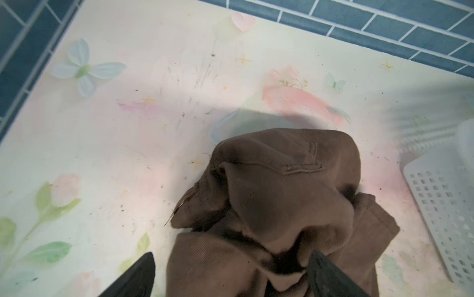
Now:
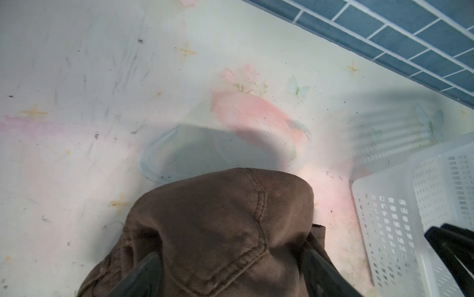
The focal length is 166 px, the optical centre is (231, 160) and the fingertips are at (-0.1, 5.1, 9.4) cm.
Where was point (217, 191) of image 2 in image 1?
[279, 132]
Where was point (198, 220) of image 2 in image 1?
[268, 143]
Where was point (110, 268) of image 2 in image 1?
[199, 189]
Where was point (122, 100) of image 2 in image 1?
[200, 92]
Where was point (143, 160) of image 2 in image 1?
[213, 132]
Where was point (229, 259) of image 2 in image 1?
[295, 162]
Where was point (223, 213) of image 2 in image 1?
[286, 143]
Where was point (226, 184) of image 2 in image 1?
[284, 131]
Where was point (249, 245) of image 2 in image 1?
[309, 161]
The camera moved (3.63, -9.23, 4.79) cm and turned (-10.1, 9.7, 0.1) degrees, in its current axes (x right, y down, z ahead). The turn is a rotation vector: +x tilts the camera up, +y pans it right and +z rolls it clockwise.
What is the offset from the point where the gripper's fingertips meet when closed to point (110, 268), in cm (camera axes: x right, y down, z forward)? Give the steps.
Same point in image 1: (199, 189)
Lens distortion: small
With the camera's turn undone = (199, 189) rotated by (10.1, -9.7, -0.1) degrees = (169, 160)
Disparity in y = 160 - 268 = -108 px
Pixels from centre = 160 - 160 = 0 px
Depth = (focal length * move down - pixels from centre * move ahead) / disparity = (166 * (-9.23) - 0 * 4.79) / (-108) = (-1532.18 - 0) / (-108) = -1532.18 / (-108) = 14.2 cm
Right of the camera ≈ -10.4 cm
Down from the camera ≈ 8.6 cm
Offset = (right, down, depth) - fingertips = (-10.4, 8.6, 14.2) - (-0.1, 5.1, 9.4) = (-10.3, 3.5, 4.8) cm
Is that point where the fingertips would close? no
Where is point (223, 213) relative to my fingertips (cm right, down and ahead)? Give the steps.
Same point in image 1: (286, 143)
Lens distortion: small
With the camera's turn undone = (286, 143) rotated by (10.1, -9.7, -0.1) degrees = (257, 114)
Disparity in y = 114 - 213 = -99 px
Pixels from centre = 114 - 160 = -46 px
Depth = (focal length * move down - pixels from centre * move ahead) / disparity = (166 * (-9.23) - (-46) * 4.79) / (-99) = (-1532.18 - (-220.34)) / (-99) = -1311.84 / (-99) = 13.3 cm
Right of the camera ≈ -0.6 cm
Down from the camera ≈ 3.9 cm
Offset = (right, down, depth) - fingertips = (-0.6, 3.9, 13.3) - (-0.1, 5.1, 9.4) = (-0.5, -1.2, 3.9) cm
Is that point where the fingertips would close? no
